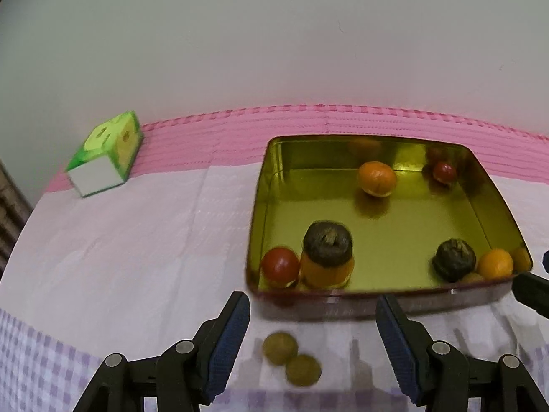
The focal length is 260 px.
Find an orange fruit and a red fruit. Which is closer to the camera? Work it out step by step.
Orange fruit: at (376, 177), depth ≈ 24.6 cm
Red fruit: at (281, 266), depth ≈ 19.2 cm
Depths: 19.2 < 24.6
Closer: red fruit
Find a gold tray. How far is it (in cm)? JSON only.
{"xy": [306, 182], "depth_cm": 28.5}
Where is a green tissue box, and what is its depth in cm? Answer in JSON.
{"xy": [102, 164], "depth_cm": 26.2}
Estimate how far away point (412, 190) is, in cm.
27.9
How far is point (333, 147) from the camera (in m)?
0.270
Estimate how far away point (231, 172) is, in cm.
29.9
